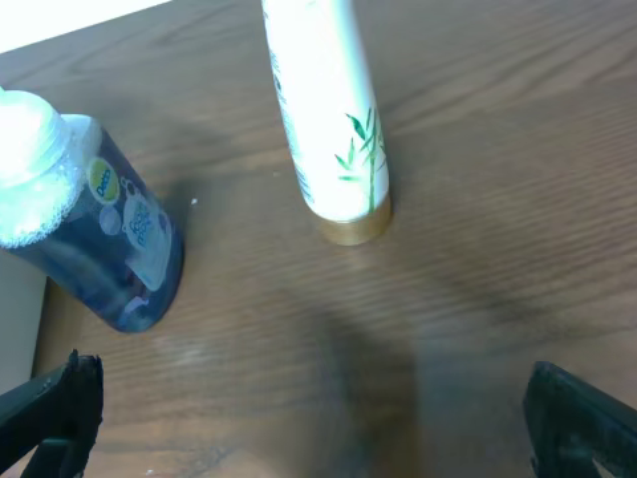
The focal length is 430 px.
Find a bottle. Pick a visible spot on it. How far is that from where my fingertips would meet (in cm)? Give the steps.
Where the fingertips would meet: at (311, 395), depth ~ 9.5 cm
Bottle: at (323, 85), depth ~ 17.2 cm
Ahead = object depth - fingertip depth = 17.2 - 9.5 = 7.7 cm
Right of the fingertips ~ 0.5 cm
Down from the fingertips ~ -9.5 cm
Distance = sqrt(ahead**2 + right**2 + down**2) = sqrt(7.7**2 + 0.5**2 + (-9.5)**2) = 12.2 cm
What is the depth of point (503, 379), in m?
0.192
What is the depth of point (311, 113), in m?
0.181
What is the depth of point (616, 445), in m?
0.068
